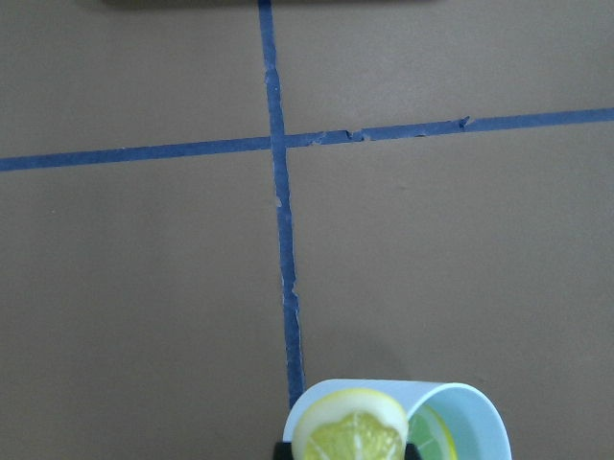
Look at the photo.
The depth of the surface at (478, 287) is 27.4 centimeters.
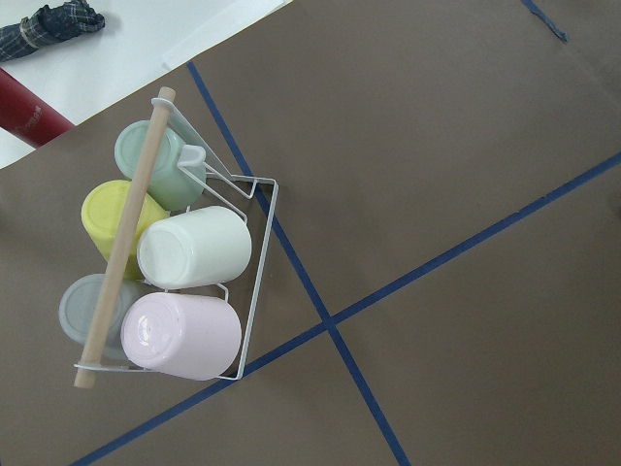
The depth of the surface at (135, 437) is 49.0 centimeters.
